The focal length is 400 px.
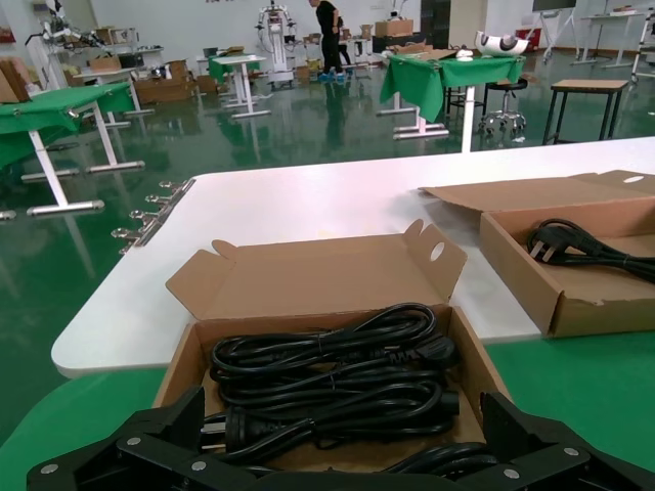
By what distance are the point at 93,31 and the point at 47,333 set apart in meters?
5.822

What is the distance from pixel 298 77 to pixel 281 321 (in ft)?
22.898

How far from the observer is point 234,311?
1.333 ft

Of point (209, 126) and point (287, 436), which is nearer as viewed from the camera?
point (287, 436)

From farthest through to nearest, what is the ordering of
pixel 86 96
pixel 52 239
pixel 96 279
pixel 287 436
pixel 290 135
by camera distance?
pixel 290 135 → pixel 86 96 → pixel 52 239 → pixel 96 279 → pixel 287 436

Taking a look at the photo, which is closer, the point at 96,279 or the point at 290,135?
the point at 96,279

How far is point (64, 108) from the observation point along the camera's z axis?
2.605m

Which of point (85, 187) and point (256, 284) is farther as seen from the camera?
point (85, 187)

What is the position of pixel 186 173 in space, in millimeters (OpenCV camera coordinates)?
(-1181, -597, 3431)

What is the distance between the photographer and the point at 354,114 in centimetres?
482.6

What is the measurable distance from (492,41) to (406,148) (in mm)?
1066

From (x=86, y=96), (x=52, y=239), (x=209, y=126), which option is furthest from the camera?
(x=209, y=126)

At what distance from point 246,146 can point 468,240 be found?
3.702m

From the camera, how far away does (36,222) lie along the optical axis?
2818 millimetres

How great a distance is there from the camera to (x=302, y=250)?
52.5 centimetres

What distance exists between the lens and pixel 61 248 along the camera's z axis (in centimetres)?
242.5

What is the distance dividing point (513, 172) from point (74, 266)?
7.584 feet

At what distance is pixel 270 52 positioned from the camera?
21.318ft

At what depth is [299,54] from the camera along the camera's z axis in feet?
21.634

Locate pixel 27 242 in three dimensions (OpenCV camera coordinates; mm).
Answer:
(-1902, -1, 2537)

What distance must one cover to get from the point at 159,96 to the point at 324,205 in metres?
6.414

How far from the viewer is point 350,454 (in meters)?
0.290

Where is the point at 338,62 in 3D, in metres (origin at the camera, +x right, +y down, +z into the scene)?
(0.210, -2.793, 6.196)
